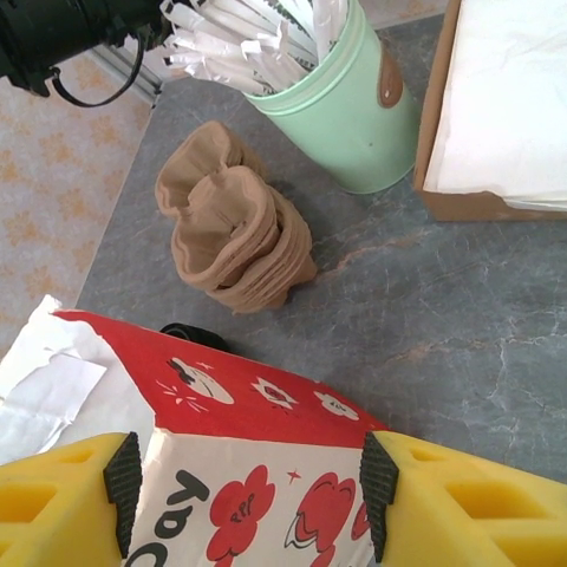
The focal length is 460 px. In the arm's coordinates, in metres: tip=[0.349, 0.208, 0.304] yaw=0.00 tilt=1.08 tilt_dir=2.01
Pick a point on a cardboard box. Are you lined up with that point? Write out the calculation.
Cardboard box: pixel (473, 206)
Where the gripper would land if lowered straight down: (528, 493)
Gap right in the picture ≈ 0.018 m (measured parallel to the ground, though from here the point appears left of the landing spot)
Gap up in the picture ≈ 0.195 m
Picture right, in the arm's axes = (cos(yaw), sin(yaw)) = (cos(0.00), sin(0.00)) = (1.000, 0.000)
Picture up, in the arm's axes = (-sin(yaw), cos(yaw)) = (0.000, 1.000)
Move = gap right · picture right + gap up · picture up = 0.018 · (1.000, 0.000) + 0.195 · (0.000, 1.000) = (0.018, 0.195) m
New position = tip + move = (0.349, 0.208) + (0.018, 0.195) = (0.367, 0.403) m
Distance to move = √(0.018² + 0.195²) = 0.196 m
Lined up (within 0.02 m)? 0.196 ≥ 0.02, so no
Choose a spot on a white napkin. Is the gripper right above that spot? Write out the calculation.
White napkin: pixel (530, 132)
Where the gripper would land if lowered straight down: (528, 493)
Gap right in the picture ≈ 0.068 m
Gap up in the picture ≈ 0.229 m
Picture right, in the arm's axes = (cos(yaw), sin(yaw)) = (cos(0.00), sin(0.00)) = (1.000, 0.000)
Picture up, in the arm's axes = (-sin(yaw), cos(yaw)) = (0.000, 1.000)
Move = gap right · picture right + gap up · picture up = 0.068 · (1.000, 0.000) + 0.229 · (0.000, 1.000) = (0.068, 0.229) m
New position = tip + move = (0.349, 0.208) + (0.068, 0.229) = (0.417, 0.437) m
Distance to move = √(0.068² + 0.229²) = 0.239 m
Lined up (within 0.02 m)? 0.239 ≥ 0.02, so no
